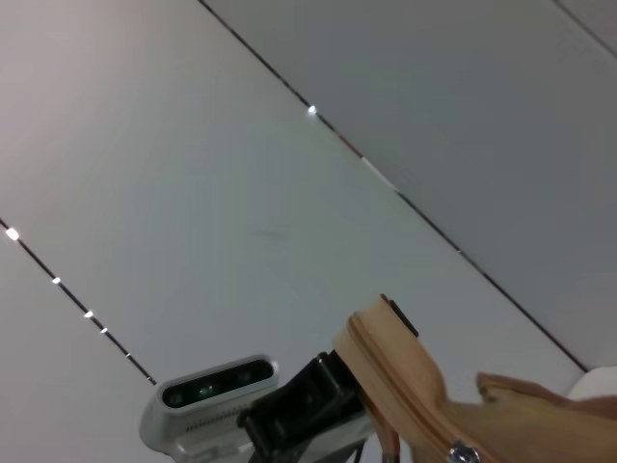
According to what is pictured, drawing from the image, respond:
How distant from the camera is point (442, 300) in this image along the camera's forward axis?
81.5cm

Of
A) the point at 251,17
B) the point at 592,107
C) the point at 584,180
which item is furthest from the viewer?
the point at 251,17

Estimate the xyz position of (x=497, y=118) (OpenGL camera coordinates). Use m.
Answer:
(0.192, 0.120, -0.615)

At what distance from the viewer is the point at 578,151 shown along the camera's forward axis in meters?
0.57

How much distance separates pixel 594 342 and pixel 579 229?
8.13 inches

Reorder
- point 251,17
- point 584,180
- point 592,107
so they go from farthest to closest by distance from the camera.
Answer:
point 251,17, point 584,180, point 592,107

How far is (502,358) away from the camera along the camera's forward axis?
80.8 cm

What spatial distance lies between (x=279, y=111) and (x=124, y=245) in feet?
0.94

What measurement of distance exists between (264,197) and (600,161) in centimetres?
42.7

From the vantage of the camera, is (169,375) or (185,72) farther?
(185,72)

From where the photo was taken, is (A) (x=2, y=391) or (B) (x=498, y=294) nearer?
(A) (x=2, y=391)

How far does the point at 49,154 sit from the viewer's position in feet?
2.60

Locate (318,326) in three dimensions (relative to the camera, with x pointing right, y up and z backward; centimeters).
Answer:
(0.5, -12.6, -78.4)

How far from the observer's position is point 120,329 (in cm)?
75.2

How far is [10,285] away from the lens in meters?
0.75

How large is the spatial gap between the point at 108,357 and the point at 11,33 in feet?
1.55

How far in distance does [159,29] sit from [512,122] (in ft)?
1.73

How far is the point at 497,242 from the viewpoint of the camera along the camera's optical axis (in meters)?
0.77

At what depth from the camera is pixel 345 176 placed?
839mm

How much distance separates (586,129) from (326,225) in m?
0.37

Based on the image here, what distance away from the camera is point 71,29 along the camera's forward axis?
83.7 centimetres

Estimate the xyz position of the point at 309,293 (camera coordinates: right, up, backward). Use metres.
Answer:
(-0.007, -0.083, -0.793)
